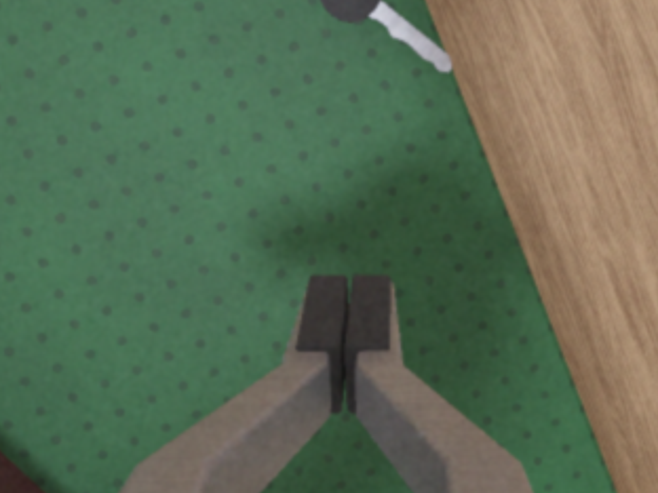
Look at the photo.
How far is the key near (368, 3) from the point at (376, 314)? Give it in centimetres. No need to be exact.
14 cm
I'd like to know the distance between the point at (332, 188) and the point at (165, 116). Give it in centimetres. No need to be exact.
6 cm
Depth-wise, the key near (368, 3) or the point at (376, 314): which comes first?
the point at (376, 314)
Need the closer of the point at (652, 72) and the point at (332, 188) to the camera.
the point at (332, 188)
